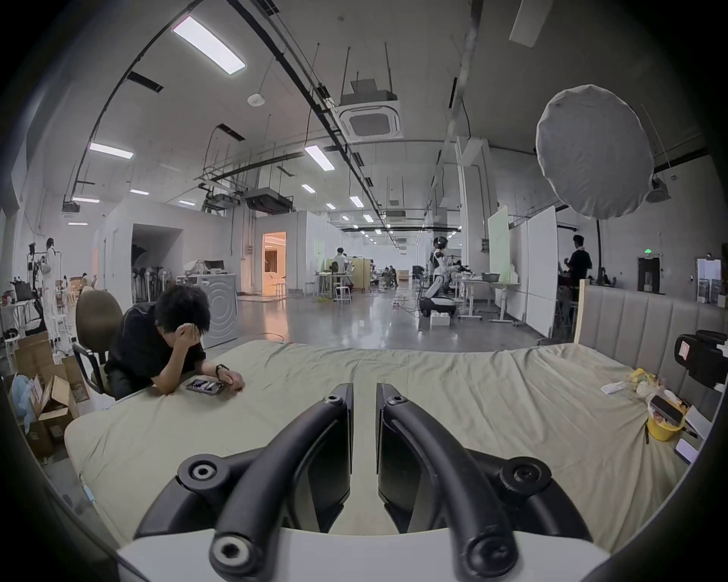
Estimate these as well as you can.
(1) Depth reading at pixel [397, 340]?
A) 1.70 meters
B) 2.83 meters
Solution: B
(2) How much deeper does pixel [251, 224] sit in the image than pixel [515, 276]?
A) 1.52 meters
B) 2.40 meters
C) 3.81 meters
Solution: C
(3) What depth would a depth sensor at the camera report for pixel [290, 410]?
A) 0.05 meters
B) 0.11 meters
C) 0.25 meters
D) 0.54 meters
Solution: D
